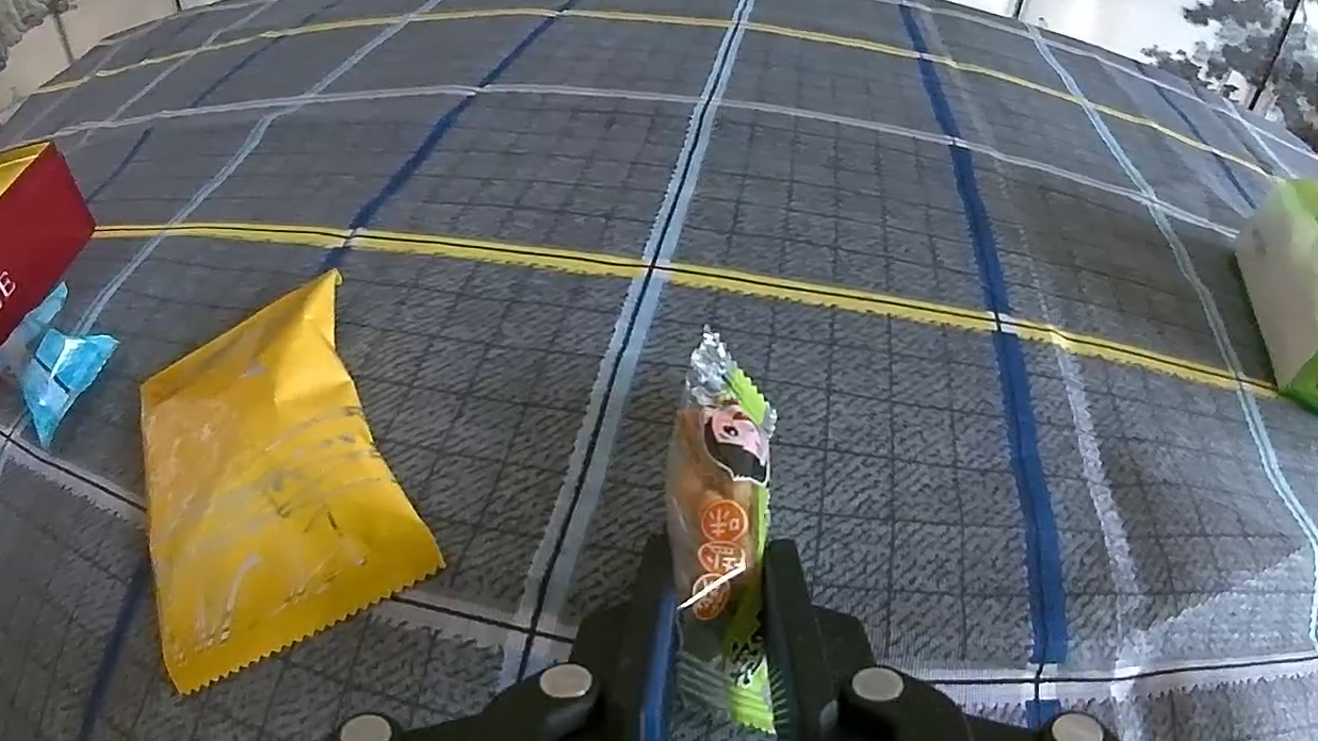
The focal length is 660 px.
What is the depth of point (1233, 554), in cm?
13.3
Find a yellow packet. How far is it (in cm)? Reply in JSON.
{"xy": [282, 523], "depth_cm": 11.3}
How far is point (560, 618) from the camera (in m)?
0.120
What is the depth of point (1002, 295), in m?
0.191
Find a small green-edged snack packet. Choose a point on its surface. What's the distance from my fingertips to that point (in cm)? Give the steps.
Where the fingertips would meet: at (723, 563), depth ≈ 12.9 cm
Small green-edged snack packet: at (720, 437), depth ≈ 12.5 cm
Forward = object depth − fingertip depth = 12.5 − 12.9 = -0.4 cm
Right of the fingertips ≈ 0.0 cm
Down from the fingertips ≈ -2.6 cm
Distance = √(forward² + right² + down²) = √((-0.4)² + 0.0² + (-2.6)²) = 2.6 cm
